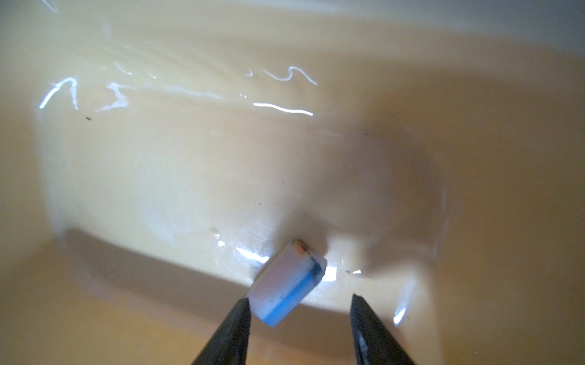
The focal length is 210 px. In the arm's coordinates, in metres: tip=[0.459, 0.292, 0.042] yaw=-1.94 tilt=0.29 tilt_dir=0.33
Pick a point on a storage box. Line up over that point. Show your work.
Storage box: pixel (189, 158)
Where the gripper would land: (297, 298)
Gap right in the picture: about -0.059 m
Gap up in the picture: about 0.060 m
Picture right, in the arm's axes = (cos(yaw), sin(yaw)) = (cos(-1.94), sin(-1.94)) = (-0.361, -0.933)
Picture up, in the arm's axes = (-sin(yaw), cos(yaw)) = (0.933, -0.361)
Move = gap right * picture right + gap up * picture up = -0.059 * (-0.361, -0.933) + 0.060 * (0.933, -0.361) = (0.077, 0.033) m
Goal = tip + move = (0.459, 0.292) + (0.077, 0.033) = (0.536, 0.325) m
Length of the move = sqrt(0.077^2 + 0.033^2) = 0.084 m
Lined up before the move (within 0.02 m)? 0.084 >= 0.02, so no
